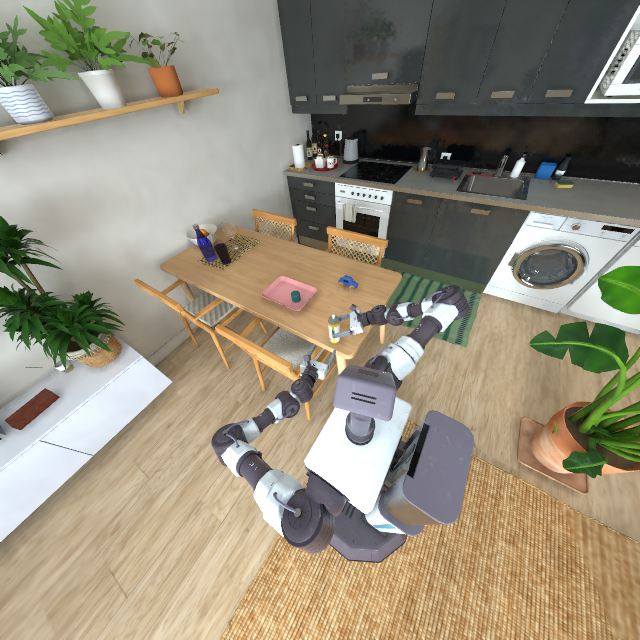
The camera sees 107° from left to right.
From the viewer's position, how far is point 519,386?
5.693 feet

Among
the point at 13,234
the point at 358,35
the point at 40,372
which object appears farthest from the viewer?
the point at 358,35

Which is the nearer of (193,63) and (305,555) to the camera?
(305,555)

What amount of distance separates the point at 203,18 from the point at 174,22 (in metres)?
0.229

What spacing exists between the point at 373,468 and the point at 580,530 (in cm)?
160.0

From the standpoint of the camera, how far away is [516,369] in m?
1.823

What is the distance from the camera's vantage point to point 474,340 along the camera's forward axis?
79.64 inches

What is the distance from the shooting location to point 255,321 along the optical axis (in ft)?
4.878

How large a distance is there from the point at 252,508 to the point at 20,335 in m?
1.578

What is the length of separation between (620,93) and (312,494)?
2.550m

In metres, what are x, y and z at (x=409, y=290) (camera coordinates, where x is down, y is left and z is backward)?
(-0.309, -0.938, -2.478)

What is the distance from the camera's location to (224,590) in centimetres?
118.4

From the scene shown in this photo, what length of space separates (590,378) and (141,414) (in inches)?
132.83

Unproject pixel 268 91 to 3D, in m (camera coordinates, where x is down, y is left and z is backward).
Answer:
(-2.020, 0.455, -2.090)

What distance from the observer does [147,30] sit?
133.9 centimetres

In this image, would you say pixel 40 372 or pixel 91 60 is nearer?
pixel 91 60

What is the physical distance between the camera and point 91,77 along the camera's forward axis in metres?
1.130

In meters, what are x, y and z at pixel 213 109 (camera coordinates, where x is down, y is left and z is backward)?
(-1.577, 0.798, -1.771)

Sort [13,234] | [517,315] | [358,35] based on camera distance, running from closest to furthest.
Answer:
[13,234]
[358,35]
[517,315]

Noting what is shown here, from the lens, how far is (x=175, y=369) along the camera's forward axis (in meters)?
2.070

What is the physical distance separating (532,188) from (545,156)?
0.325 m

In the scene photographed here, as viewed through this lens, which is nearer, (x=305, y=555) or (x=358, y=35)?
(x=305, y=555)

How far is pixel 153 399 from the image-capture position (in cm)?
176.0
